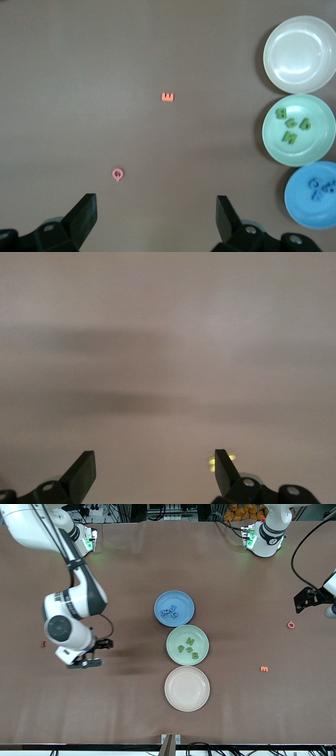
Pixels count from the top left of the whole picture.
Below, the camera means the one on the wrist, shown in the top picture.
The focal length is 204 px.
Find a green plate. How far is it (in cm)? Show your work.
Location: (319, 142)
Edge pixels: (283, 98), (314, 161)
Size in pixels = √((314 - 283)² + (161 - 98)²) = 70 px
Physical size ≈ 19.6 cm
Distance from the camera = focal length · physical size / size in pixels = 204 · 19.6 / 70 = 57.1 cm
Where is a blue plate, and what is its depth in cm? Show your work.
Location: (304, 212)
Edge pixels: (309, 164), (309, 227)
Size in pixels = 227 - 164 = 63 px
Physical size ≈ 18.3 cm
Distance from the camera = focal length · physical size / size in pixels = 204 · 18.3 / 63 = 59.3 cm
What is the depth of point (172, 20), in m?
0.557
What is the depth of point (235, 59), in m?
0.562
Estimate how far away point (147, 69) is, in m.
0.573
